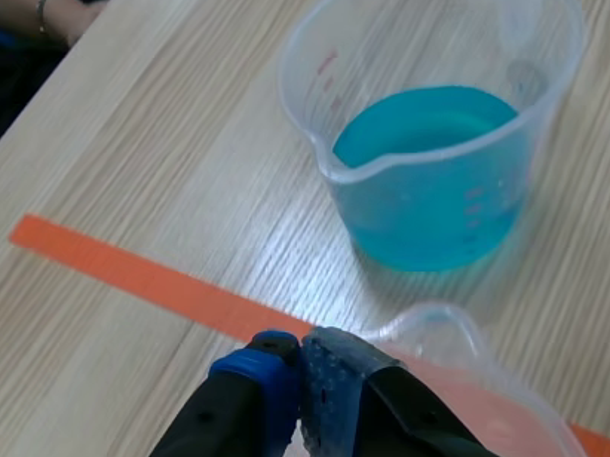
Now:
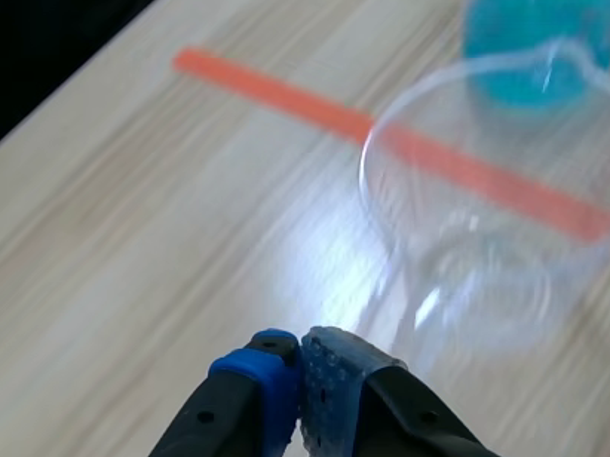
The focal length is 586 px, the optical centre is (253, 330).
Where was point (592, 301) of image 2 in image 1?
out of view
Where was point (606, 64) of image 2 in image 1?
[514, 207]
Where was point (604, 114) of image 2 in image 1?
[525, 266]
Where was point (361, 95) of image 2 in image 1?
[229, 265]
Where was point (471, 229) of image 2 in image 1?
hidden
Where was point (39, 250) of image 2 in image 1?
out of view
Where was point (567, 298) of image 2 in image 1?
out of view
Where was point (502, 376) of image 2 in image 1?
out of view
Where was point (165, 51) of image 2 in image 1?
[2, 223]
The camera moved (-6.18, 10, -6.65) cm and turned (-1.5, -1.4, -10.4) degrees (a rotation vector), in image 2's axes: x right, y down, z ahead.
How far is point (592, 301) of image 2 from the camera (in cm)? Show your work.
Same point in image 1: out of view, so can't triangulate
Depth by eye ≈ 25.2 cm
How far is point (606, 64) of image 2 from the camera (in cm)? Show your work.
Same point in image 1: (514, 207)
Lens distortion: small
Corrected for the turn = (514, 207) rotated by (1.5, 1.4, 10.4) degrees = (552, 241)
Parallax in y = 241 − 64 = 177 px
Pixels from centre = 241 − 330 = -89 px
Depth = (focal length × move down − pixels from centre × move ahead) / parallax = (586 × 10 − (-89) × (-6.65)) / 177 = (5860 − 591.85) / 177 = 5268.15 / 177 = 29.8 cm
